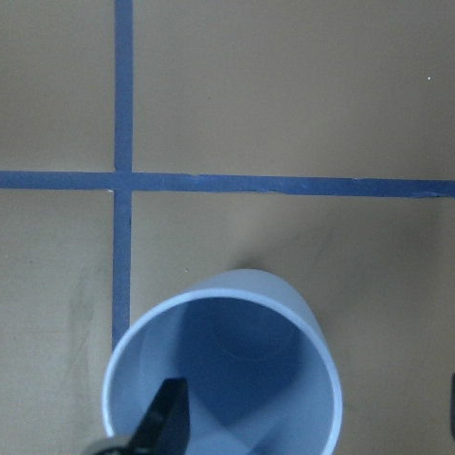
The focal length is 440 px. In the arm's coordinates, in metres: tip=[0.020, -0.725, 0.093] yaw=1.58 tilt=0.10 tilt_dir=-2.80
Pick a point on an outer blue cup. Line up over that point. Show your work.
Outer blue cup: pixel (224, 371)
Spot straight below the gripper: (317, 389)
Gap right in the image ≈ -0.046 m
Gap up in the image ≈ -0.015 m, ignoring height (the point only appears above the landing spot because of the viewpoint)
Image right, in the arm's axes = (cos(yaw), sin(yaw)) = (cos(1.58), sin(1.58)) = (-0.009, 1.000)
Image up, in the arm's axes = (-sin(yaw), cos(yaw)) = (-1.000, -0.009)
Move = gap right × image right + gap up × image up = -0.046 × (-0.009, 1.000) + (-0.015) × (-1.000, -0.009) = (0.015, -0.046) m
New position = tip + move = (0.020, -0.725) + (0.015, -0.046) = (0.035, -0.771) m
Distance to move = √(0.015² + (-0.046)²) = 0.048 m
Lined up before the move (within 0.02 m)? 0.048 ≥ 0.02, so no
